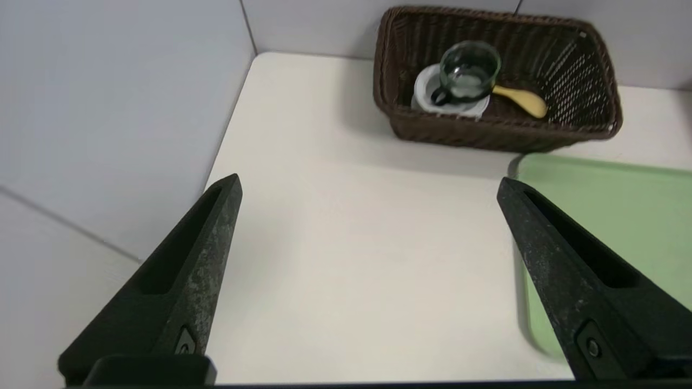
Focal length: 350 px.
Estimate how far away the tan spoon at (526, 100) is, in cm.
52.2
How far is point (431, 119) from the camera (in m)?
0.41
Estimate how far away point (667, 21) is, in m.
0.46
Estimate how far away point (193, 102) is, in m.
0.43
